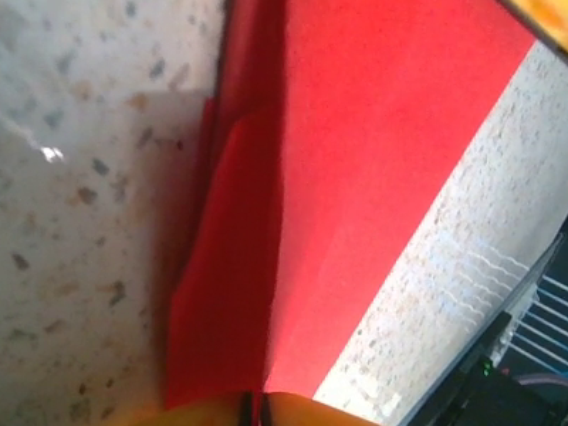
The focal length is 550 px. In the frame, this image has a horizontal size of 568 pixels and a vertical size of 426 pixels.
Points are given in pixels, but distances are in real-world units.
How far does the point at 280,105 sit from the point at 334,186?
1.27 inches

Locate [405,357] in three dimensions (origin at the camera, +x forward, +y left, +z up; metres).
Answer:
(0.237, -0.051, -0.061)

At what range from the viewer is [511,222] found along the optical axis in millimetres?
296

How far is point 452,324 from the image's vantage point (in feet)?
0.99

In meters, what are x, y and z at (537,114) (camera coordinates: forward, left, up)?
(0.214, -0.095, 0.037)

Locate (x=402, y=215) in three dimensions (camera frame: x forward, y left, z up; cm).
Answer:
(13.4, -2.8, -0.1)

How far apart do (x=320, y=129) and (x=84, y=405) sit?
5.0 cm

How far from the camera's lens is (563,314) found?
68.0 centimetres

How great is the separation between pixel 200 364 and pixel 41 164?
0.143 ft

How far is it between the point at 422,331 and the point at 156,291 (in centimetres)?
19.2

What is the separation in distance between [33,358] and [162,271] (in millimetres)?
19

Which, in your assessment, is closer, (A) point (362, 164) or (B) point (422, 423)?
(A) point (362, 164)

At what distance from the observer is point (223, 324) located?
79mm

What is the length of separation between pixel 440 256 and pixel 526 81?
6.4cm

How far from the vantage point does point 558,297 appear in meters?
0.68

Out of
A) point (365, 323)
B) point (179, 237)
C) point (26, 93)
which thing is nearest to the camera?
point (26, 93)

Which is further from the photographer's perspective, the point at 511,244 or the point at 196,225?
the point at 511,244

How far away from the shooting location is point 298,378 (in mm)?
132

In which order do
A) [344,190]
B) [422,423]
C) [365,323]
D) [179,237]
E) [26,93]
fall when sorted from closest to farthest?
[26,93] < [179,237] < [344,190] < [365,323] < [422,423]

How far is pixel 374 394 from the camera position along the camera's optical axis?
0.731 ft

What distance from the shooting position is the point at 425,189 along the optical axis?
0.14 m

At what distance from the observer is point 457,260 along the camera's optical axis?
22.8cm

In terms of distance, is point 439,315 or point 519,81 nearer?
point 519,81
